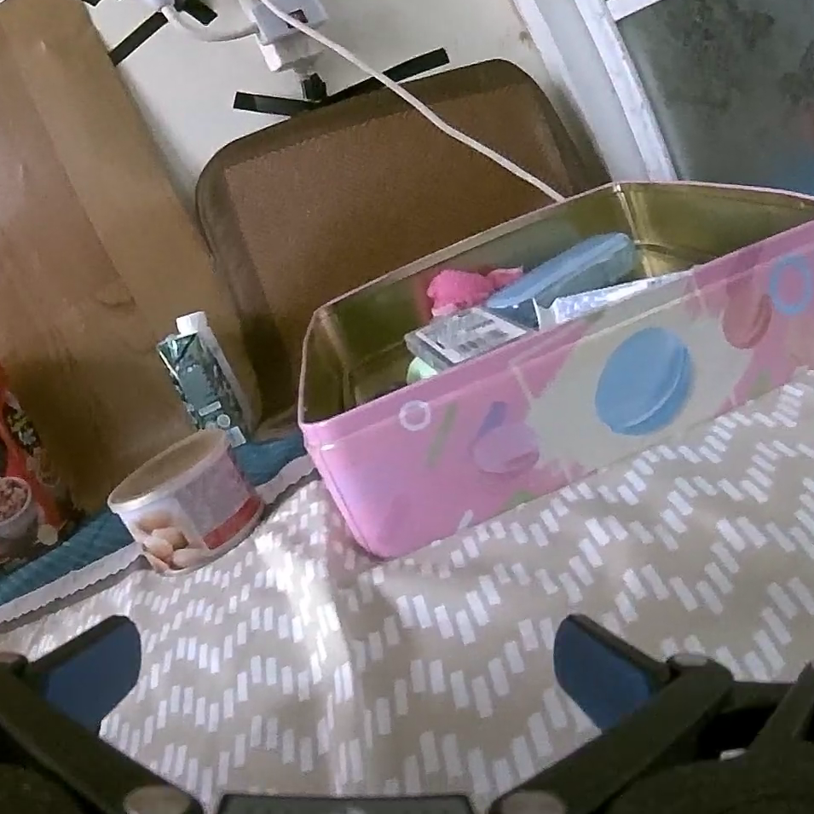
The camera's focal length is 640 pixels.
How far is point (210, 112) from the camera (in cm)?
54.5
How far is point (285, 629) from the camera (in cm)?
26.9
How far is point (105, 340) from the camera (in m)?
0.607
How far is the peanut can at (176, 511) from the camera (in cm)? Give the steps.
True size ≈ 7.4 cm
Endpoints: (135, 538), (240, 471)
Size in the image = √((240 − 135)² + (538 − 471)²) = 125 px
Depth = focal length × true size ÷ size in the image = 640 × 7.4 ÷ 125 = 37.9 cm
